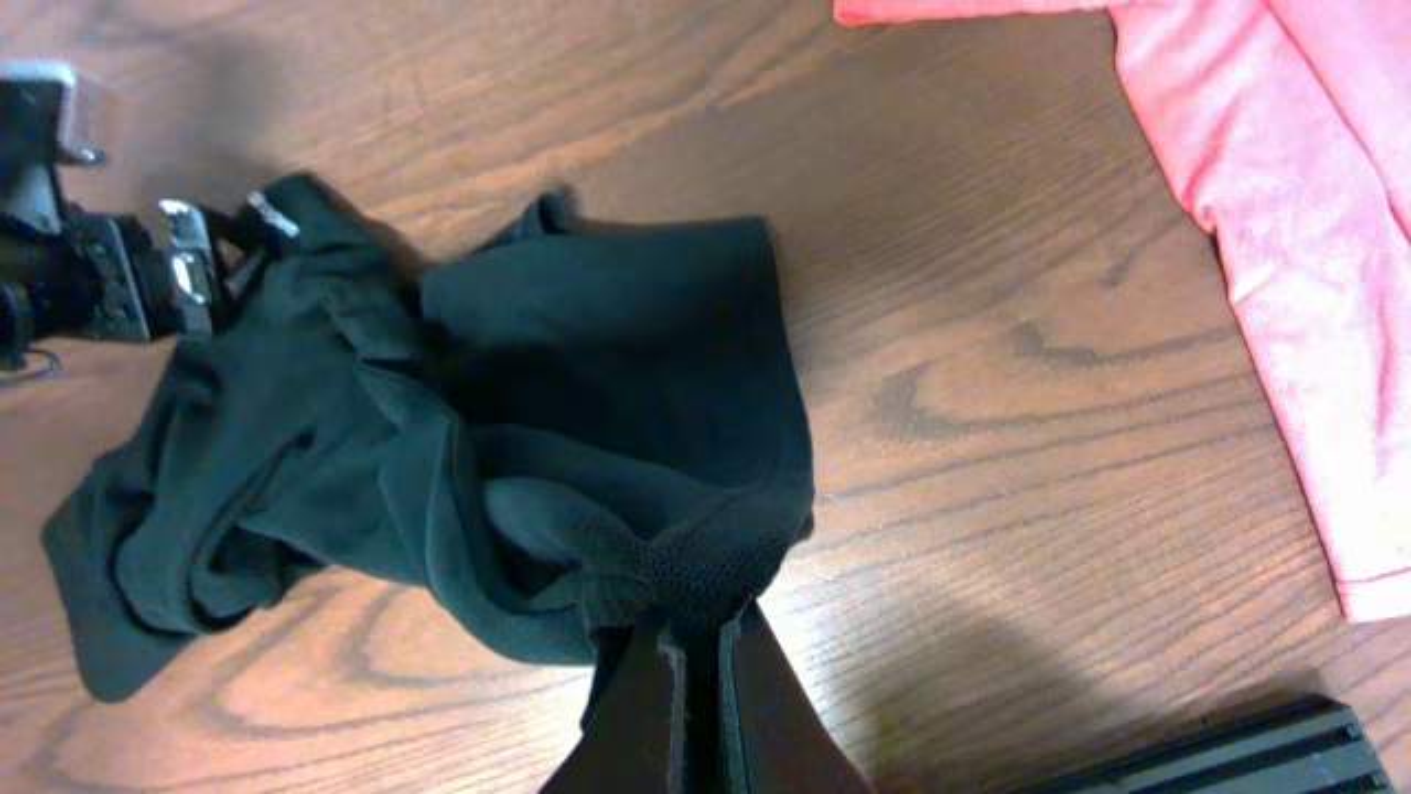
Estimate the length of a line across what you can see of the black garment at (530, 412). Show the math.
Real size ≈ 38.0 cm
Endpoints: (126, 445), (796, 391)
Apparent size = √((796 − 126)² + (445 − 391)²) = 672 px
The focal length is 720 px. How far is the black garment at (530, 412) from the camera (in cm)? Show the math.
Distance = focal length × real size / apparent size = 720 × 38.0 / 672 = 40.7 cm
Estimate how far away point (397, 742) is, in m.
0.388
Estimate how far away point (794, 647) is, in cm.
36.3
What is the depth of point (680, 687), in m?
0.070
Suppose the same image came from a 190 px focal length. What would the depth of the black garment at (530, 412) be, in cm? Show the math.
Distance = focal length × real size / apparent size = 190 × 38.0 / 672 = 10.7 cm
